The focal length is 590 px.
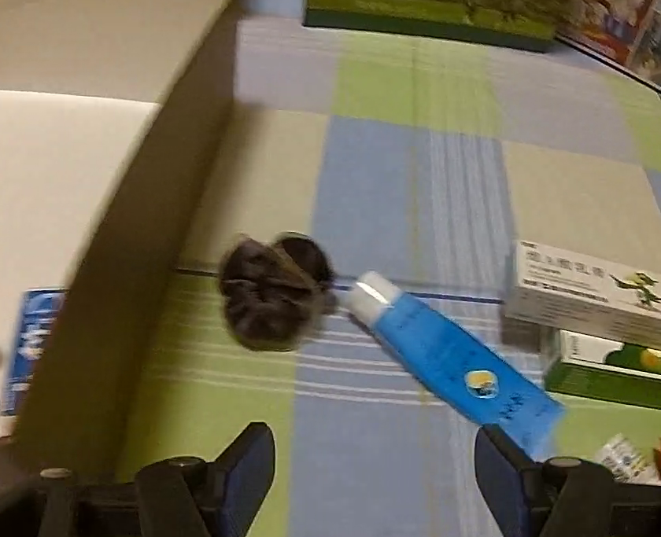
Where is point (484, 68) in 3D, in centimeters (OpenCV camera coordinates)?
(14.5, -19.5, 52.8)

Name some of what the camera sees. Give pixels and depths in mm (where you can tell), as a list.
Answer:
- long brown box [198,109]
- white-and-green medicine box [604,299]: 286 mm
- blue tube [456,366]: 301 mm
- blue packet [35,340]
- dark scrunchie [274,299]: 301 mm

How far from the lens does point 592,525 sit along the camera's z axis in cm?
7.4

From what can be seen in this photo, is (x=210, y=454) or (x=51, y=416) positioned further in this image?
(x=210, y=454)

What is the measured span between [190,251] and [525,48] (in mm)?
422

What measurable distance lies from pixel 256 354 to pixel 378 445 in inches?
3.11

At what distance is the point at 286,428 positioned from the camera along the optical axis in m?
0.279

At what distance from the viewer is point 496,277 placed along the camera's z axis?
35.8cm

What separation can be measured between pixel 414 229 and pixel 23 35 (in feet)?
1.097

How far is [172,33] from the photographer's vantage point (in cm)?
38.3

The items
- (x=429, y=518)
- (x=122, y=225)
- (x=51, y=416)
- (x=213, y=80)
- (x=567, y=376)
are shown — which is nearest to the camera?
(x=51, y=416)

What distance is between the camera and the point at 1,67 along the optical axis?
409 mm

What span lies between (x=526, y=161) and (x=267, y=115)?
20.5 cm

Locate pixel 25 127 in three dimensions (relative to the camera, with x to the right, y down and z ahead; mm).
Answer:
(-236, -110, 400)

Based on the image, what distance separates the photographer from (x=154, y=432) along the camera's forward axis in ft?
0.881

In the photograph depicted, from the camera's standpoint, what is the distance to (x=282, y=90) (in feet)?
1.514

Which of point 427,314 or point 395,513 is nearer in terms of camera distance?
point 395,513

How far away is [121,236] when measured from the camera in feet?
0.742
